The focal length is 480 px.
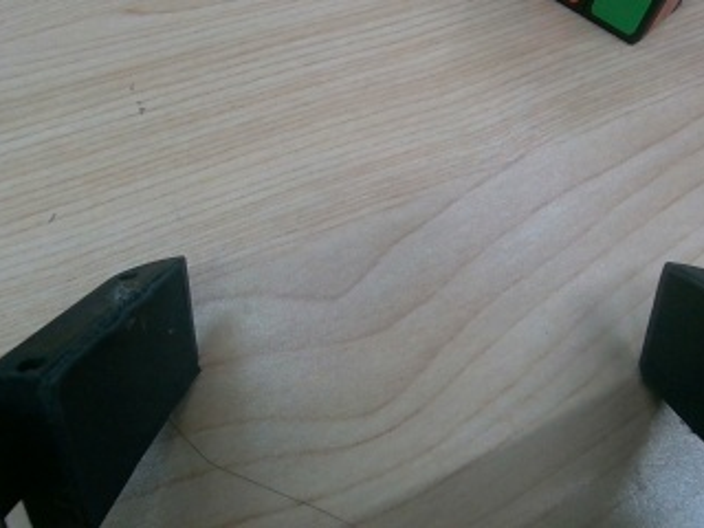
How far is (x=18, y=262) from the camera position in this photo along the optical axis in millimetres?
109

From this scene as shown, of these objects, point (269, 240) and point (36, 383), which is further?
point (269, 240)

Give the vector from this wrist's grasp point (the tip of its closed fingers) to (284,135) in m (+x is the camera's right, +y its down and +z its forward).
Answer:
(-0.032, -0.040, 0.009)

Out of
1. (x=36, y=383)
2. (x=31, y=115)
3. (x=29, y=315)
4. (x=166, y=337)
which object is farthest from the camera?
(x=31, y=115)

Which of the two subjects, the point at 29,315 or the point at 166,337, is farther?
the point at 29,315

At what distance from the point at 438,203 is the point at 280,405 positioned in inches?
2.25

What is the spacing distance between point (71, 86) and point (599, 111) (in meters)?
0.142

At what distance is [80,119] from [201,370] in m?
0.077

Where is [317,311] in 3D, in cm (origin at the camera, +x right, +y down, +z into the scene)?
(-0.7, 1.0, 10.2)

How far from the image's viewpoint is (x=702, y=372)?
0.071m

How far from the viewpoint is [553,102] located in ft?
0.408

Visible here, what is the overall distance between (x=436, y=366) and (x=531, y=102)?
0.076 metres

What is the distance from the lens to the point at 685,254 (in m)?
0.104

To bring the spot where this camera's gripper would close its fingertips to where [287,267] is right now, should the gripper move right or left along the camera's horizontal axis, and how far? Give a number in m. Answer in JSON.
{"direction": "left", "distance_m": 0.029}

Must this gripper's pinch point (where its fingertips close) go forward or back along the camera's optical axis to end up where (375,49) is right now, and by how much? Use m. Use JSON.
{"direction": "forward", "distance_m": 0.022}

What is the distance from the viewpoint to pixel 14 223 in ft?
0.374

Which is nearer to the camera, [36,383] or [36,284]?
[36,383]

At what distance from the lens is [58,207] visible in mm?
115

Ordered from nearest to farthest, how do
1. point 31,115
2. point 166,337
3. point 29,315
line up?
point 166,337
point 29,315
point 31,115

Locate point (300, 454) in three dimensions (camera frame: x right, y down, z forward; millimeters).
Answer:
(-10, 36, 90)

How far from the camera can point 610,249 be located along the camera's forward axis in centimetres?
10.5

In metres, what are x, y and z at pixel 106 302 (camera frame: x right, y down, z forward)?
(-0.035, 0.006, 0.071)

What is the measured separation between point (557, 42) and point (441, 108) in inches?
1.71

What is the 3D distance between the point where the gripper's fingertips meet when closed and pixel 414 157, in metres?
0.035

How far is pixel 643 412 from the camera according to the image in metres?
0.090

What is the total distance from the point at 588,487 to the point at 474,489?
21 millimetres

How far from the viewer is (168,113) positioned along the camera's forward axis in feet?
0.417
